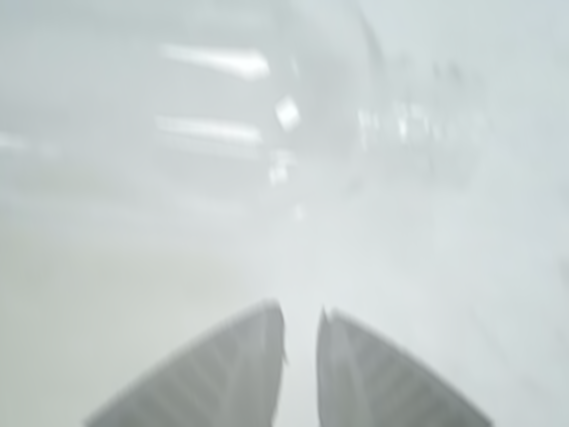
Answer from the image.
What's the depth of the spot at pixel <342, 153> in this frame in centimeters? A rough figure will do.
It's roughly 15 centimetres from the lens.
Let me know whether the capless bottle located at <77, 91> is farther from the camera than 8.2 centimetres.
Yes.
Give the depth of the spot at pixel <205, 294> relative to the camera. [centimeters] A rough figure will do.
That's 15 centimetres.
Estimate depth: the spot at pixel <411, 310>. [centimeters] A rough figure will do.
15 centimetres.
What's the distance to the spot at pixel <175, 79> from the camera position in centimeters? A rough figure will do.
About 15 centimetres from the camera.
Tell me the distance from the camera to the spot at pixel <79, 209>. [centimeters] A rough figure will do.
Maybe 15 centimetres.
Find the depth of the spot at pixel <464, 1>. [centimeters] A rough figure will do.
Maybe 14 centimetres.
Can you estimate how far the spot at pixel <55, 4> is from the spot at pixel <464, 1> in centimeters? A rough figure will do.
Just about 7 centimetres.
